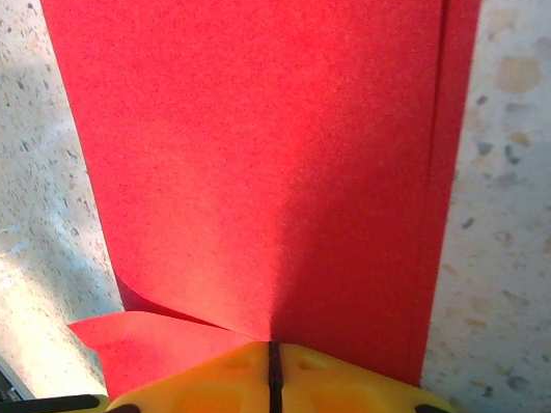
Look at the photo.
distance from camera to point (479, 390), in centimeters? ~6 centimeters.
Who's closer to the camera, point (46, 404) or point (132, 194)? Point (132, 194).
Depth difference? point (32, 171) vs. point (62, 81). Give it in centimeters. ~5 centimeters.
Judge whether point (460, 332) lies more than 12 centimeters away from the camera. No.
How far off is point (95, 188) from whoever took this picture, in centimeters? ~12 centimeters.
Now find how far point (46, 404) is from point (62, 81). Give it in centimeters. ~12 centimeters.
